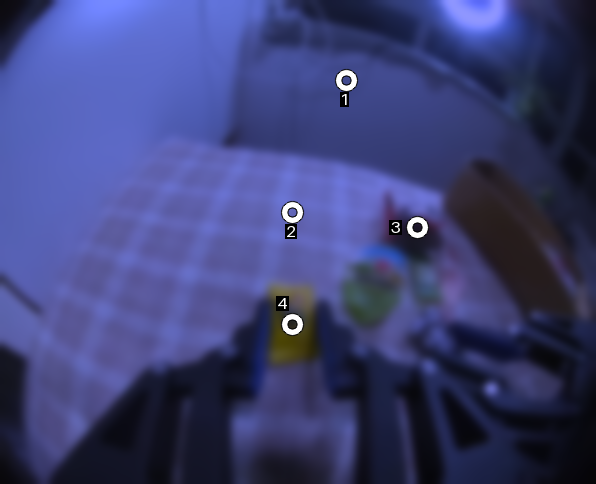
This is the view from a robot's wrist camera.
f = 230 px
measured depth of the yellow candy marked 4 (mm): 114
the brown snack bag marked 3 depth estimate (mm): 150
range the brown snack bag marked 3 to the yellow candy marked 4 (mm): 111
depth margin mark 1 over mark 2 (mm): 277
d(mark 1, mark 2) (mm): 497
